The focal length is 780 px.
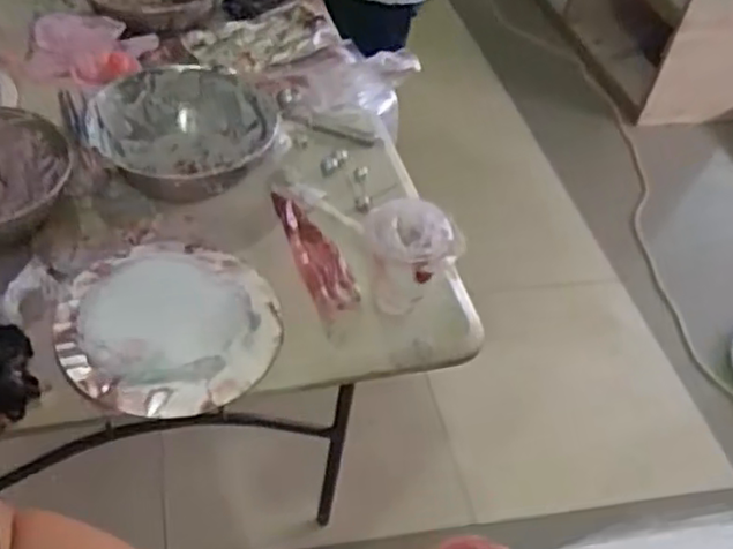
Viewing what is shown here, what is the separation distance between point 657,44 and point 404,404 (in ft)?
6.203

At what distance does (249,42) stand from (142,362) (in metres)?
0.647

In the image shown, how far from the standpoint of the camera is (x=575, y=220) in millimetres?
1974

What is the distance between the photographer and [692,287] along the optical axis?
100.16 inches

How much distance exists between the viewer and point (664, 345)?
6.198 feet

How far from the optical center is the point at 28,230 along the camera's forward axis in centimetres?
89.5

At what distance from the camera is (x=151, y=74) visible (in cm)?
103.8

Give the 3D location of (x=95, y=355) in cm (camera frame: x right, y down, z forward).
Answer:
(-29.0, 8.7, 81.6)

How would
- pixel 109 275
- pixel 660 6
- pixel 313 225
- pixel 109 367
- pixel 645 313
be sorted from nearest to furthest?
1. pixel 109 367
2. pixel 109 275
3. pixel 313 225
4. pixel 645 313
5. pixel 660 6

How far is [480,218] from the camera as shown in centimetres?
198.2

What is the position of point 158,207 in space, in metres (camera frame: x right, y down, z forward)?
(-0.266, -0.086, 0.981)

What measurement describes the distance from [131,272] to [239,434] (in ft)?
1.942

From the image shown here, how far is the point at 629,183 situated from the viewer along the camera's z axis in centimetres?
235.2

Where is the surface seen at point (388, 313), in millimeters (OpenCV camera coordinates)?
(25, 45, 903)

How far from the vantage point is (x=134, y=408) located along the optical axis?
78.2cm

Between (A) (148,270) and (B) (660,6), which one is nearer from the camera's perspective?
(A) (148,270)

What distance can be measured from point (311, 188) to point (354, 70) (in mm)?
198

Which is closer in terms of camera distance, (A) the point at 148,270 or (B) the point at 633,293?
(A) the point at 148,270

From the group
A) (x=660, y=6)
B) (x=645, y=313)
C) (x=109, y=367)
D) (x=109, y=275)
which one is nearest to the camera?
(x=109, y=367)

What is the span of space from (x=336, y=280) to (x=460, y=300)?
156mm

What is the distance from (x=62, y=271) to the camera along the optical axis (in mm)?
890

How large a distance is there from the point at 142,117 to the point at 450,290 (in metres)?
0.490
